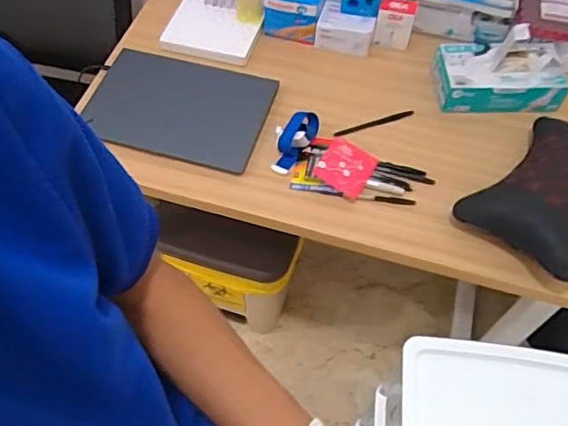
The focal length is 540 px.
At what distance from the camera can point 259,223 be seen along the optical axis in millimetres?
837

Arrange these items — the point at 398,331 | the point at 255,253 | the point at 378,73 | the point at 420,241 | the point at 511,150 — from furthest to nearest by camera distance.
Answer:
the point at 398,331 > the point at 255,253 > the point at 378,73 > the point at 511,150 > the point at 420,241

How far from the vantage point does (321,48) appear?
102.2 cm

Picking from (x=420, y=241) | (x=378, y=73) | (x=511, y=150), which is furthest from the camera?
(x=378, y=73)

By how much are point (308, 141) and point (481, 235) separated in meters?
0.297

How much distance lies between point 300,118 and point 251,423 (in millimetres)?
565

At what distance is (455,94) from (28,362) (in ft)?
2.763

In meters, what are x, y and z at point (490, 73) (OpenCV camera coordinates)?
(0.345, -0.235, 0.930)

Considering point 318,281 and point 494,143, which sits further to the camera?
point 318,281

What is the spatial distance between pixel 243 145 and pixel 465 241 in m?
0.410

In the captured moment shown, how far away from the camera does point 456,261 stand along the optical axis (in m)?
0.799

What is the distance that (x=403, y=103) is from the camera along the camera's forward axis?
95.1 centimetres

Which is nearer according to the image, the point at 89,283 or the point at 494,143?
the point at 89,283

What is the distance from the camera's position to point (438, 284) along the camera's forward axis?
150.4 centimetres

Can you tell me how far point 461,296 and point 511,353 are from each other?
0.689 m

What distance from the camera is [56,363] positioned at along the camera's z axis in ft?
0.758

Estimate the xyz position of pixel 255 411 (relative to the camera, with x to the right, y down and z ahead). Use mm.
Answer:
(-21, 149, 407)

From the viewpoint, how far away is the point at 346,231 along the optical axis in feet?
2.673

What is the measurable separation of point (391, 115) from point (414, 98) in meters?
0.063

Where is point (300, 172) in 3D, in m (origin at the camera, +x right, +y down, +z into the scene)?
(0.026, -0.064, 0.858)

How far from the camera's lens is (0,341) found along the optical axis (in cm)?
20.6

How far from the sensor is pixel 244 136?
978 millimetres

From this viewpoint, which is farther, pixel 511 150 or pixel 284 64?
pixel 284 64
